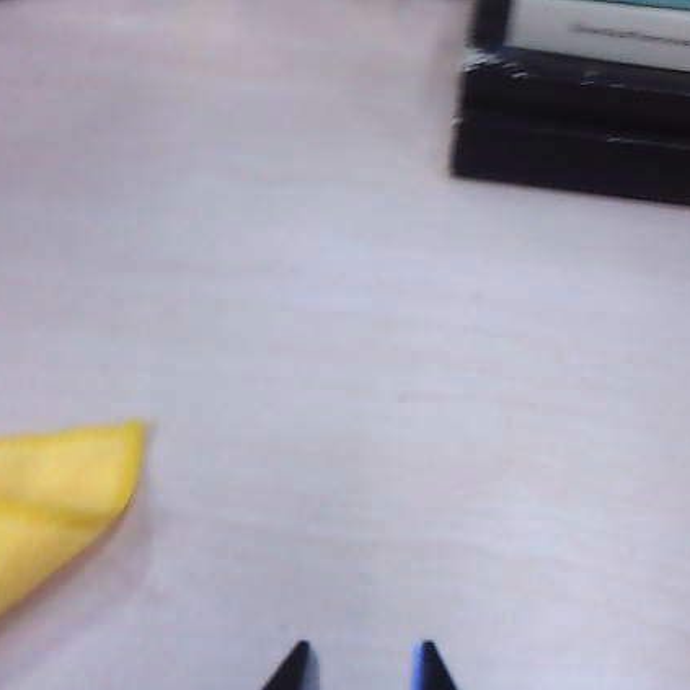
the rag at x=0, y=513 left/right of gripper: left
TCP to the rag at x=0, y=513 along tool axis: 0.077 m
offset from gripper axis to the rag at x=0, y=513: 0.103 m left, 0.050 m down
